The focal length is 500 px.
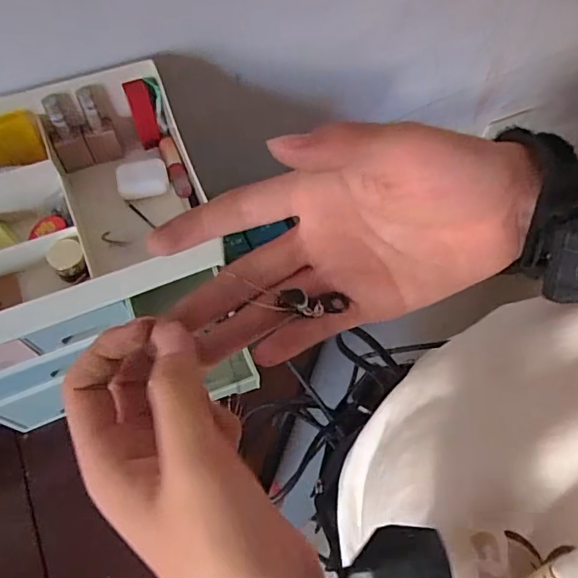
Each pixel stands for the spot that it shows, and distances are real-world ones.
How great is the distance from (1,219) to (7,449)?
34.4 centimetres

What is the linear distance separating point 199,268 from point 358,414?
0.210 metres

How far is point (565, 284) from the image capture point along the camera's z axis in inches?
8.26

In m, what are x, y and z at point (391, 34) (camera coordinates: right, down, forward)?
(0.124, -0.307, 0.601)

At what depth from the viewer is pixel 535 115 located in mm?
941

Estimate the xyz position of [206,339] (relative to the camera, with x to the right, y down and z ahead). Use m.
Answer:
(-0.034, 0.021, 0.208)

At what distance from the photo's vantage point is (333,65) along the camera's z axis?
0.609 m

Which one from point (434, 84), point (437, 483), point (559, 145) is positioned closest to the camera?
point (559, 145)

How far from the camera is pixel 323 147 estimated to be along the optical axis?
0.181 meters

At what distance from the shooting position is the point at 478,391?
0.282 m

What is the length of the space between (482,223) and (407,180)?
0.046 meters

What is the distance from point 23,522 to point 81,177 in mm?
457

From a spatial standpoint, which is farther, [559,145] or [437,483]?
[437,483]

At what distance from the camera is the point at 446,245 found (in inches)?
8.95

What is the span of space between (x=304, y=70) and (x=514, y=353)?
0.463 m

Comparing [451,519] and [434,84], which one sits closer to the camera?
[451,519]

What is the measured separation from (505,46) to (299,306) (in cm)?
70.9

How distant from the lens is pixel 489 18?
26.23 inches

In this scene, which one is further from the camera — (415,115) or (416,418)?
(415,115)

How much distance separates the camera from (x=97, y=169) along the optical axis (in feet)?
1.788

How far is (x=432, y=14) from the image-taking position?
60.3cm

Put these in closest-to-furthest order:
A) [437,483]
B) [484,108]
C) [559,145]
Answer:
1. [559,145]
2. [437,483]
3. [484,108]

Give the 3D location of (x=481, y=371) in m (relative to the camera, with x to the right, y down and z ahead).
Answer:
(0.111, 0.047, 0.287)
